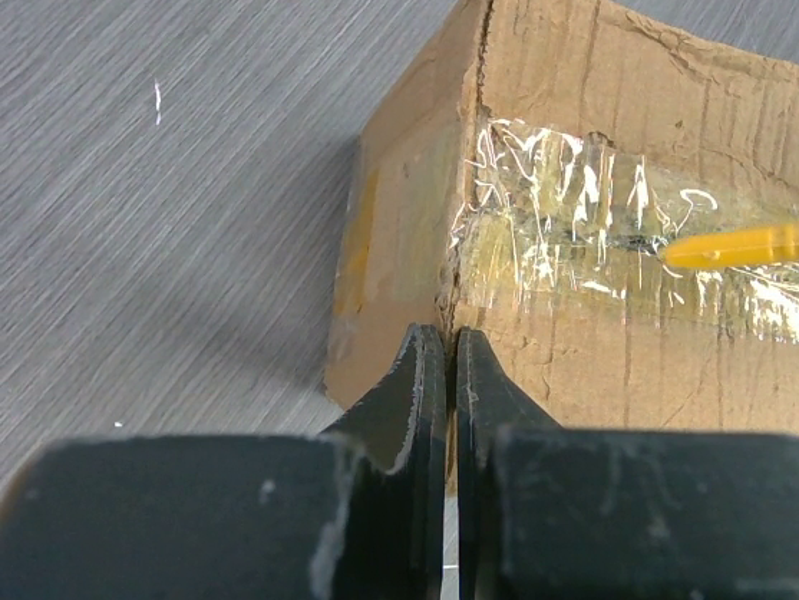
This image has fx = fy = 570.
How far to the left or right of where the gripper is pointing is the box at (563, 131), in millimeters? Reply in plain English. Close to 33 millimeters right.
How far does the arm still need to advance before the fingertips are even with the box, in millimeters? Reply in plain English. Around 52 millimeters forward.
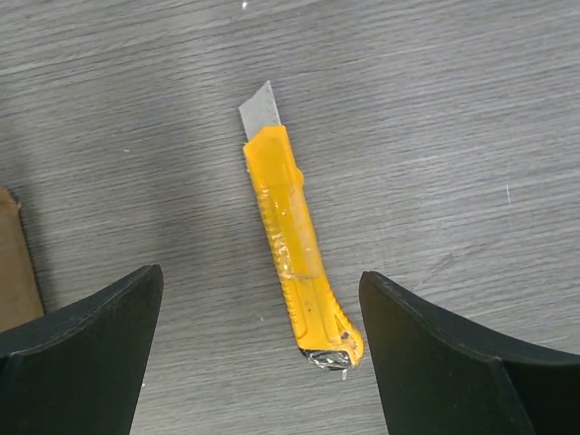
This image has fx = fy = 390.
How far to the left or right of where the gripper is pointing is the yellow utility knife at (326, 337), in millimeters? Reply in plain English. Close to 34 millimeters right.
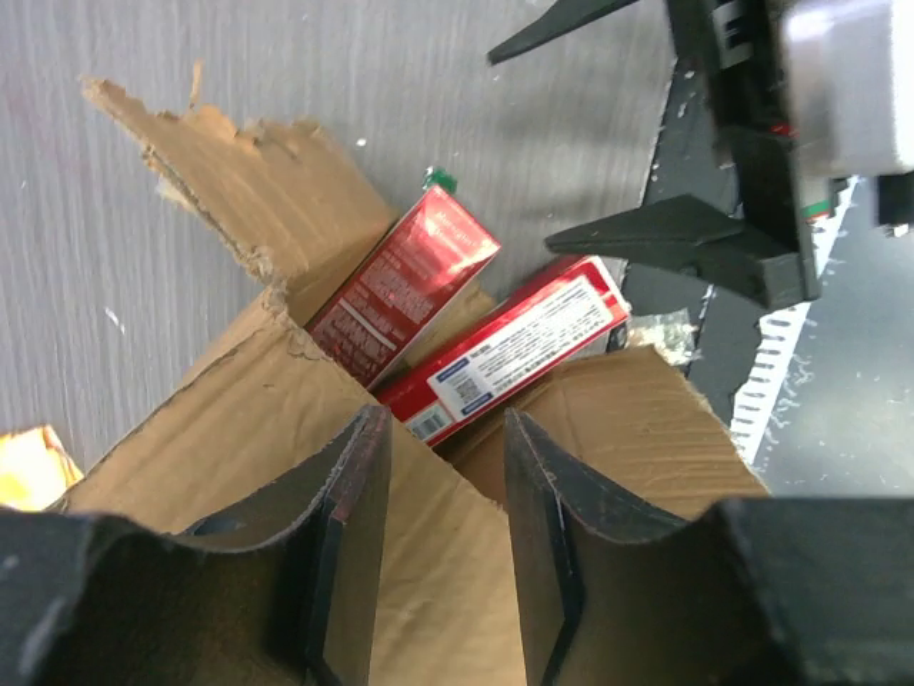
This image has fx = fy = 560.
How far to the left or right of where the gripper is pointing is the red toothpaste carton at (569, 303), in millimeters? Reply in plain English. Close to 73 millimeters right.
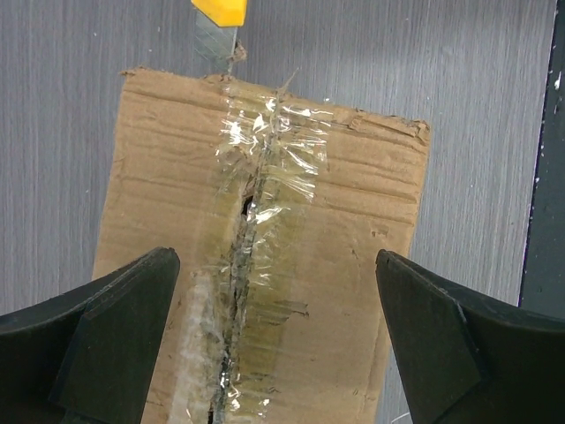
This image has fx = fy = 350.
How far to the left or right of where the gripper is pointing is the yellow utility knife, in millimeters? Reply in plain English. Close to 22 millimeters left.
